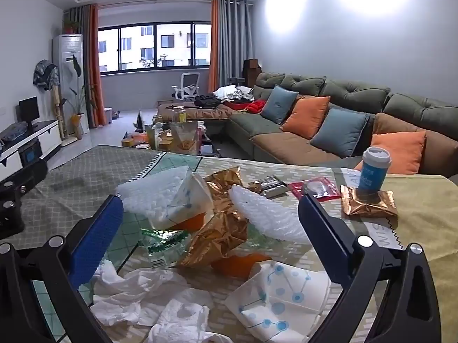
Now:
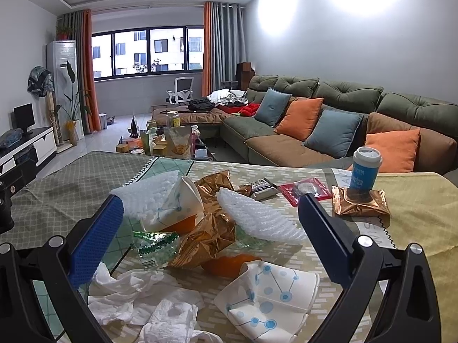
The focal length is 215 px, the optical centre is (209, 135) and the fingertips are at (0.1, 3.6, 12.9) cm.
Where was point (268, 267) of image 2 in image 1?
[281, 267]
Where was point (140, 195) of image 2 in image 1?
[148, 191]
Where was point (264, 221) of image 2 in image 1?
[278, 219]
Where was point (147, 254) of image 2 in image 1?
[156, 253]
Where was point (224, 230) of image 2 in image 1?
[235, 229]
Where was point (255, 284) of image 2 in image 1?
[267, 285]
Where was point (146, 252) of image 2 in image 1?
[155, 251]
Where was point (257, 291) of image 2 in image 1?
[269, 291]
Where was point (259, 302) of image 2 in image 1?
[271, 303]
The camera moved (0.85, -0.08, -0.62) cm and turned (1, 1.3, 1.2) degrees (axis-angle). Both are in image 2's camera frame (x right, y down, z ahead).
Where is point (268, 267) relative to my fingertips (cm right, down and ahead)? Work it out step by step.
Same point in image 1: (281, 267)
Lens distortion: too large to triangulate
Depth ≈ 15.9 cm
Right of the camera ≈ 5.2 cm
Down from the camera ≈ 11.7 cm
From the fingertips = (right, down, depth) − fingertips = (5.2, 11.7, 15.9) − (0.1, 3.6, 12.9) = (5.1, 8.1, 3.0) cm
If I closed now, would that point be between the fingertips? no
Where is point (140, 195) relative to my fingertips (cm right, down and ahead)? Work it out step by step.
Same point in image 1: (148, 191)
Lens distortion: small
Without the rotation = (148, 191) rotated by (-1, -1.3, -1.2) degrees = (144, 197)
Shift in x = 144 − 140 = 4 px, too small to triangulate
Depth ≈ 26.4 cm
Right of the camera ≈ -9.1 cm
Down from the camera ≈ 7.9 cm
From the fingertips = (right, down, depth) − fingertips = (-9.1, 7.9, 26.4) − (0.1, 3.6, 12.9) = (-9.2, 4.3, 13.5) cm
If I closed now, would that point be between the fingertips? no
